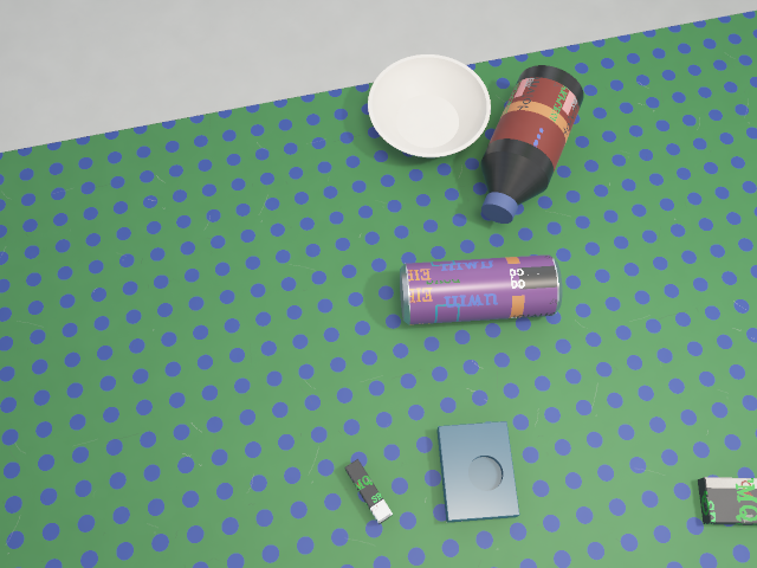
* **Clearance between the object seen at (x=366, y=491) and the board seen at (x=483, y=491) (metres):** 0.043 meters
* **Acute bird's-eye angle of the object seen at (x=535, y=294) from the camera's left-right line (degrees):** 4°
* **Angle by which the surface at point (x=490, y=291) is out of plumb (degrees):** 64°
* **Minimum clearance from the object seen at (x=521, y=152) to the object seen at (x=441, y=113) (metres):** 0.009 meters
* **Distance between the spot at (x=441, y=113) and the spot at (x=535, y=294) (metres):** 0.221 meters
